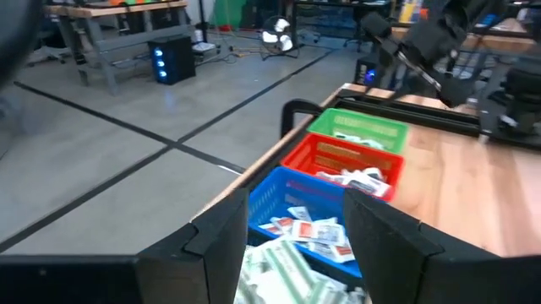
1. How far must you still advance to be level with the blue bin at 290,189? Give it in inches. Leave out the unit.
9.8
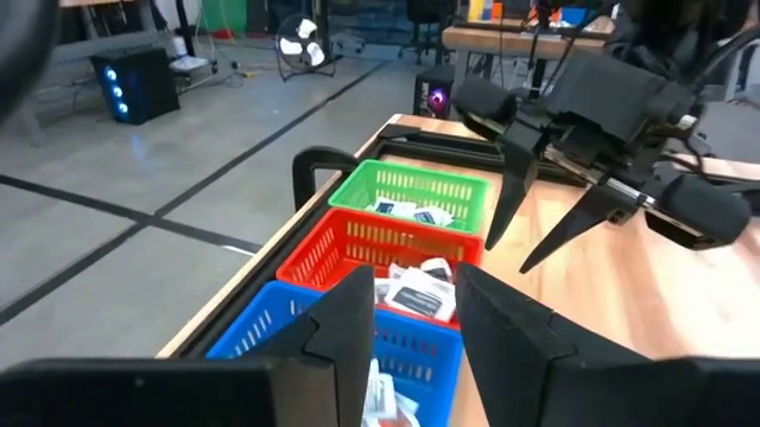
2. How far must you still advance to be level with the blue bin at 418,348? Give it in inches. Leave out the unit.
5.1
